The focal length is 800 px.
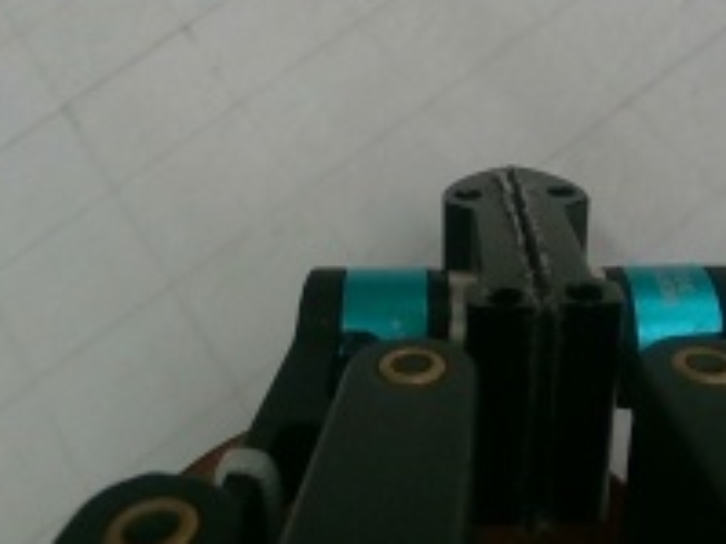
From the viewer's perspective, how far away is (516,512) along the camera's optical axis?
0.079 m

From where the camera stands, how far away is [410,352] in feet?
0.235

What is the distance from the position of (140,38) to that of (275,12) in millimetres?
24

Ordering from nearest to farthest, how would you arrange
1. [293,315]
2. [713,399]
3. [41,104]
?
[713,399] → [293,315] → [41,104]

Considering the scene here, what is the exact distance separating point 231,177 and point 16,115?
4.1 centimetres

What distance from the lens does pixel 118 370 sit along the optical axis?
11.8 cm

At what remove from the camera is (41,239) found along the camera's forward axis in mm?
127

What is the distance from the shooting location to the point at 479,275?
0.258ft

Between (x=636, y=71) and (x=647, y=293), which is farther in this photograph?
(x=636, y=71)

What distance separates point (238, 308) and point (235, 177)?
21 millimetres

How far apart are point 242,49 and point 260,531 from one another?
8.9 centimetres

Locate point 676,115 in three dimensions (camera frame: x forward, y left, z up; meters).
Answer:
(0.112, -0.046, 0.023)

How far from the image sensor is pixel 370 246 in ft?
0.380

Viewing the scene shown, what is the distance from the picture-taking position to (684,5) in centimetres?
11.7

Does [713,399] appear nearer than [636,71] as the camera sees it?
Yes

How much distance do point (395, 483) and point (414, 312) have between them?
2.7 centimetres

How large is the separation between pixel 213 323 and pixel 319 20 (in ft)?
0.172

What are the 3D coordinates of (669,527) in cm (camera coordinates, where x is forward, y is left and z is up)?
(6.3, -2.5, -2.0)

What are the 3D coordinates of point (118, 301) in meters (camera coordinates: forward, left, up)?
(0.121, 0.036, -0.004)

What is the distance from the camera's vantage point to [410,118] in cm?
12.1

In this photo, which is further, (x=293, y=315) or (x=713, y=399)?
(x=293, y=315)

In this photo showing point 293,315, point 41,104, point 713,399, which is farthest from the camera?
point 41,104

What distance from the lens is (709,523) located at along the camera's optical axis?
0.182ft
